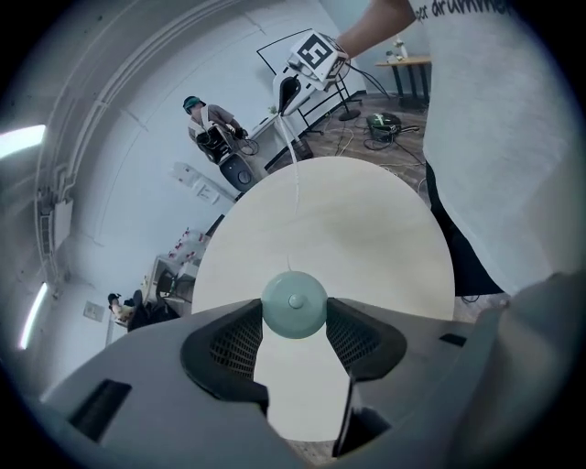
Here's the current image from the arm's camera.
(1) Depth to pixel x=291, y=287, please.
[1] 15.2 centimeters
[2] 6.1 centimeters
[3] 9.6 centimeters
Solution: 3
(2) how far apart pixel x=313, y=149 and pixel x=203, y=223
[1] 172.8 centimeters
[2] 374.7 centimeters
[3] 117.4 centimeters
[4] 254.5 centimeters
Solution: 4
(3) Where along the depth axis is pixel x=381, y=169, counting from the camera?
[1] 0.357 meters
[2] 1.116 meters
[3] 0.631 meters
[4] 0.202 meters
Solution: 1
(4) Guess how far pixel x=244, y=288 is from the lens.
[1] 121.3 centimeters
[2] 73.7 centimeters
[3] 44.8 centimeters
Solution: 3
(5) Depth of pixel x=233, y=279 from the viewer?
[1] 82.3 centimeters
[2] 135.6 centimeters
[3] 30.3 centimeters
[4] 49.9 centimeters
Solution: 4
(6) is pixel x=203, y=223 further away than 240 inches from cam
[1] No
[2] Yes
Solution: 1
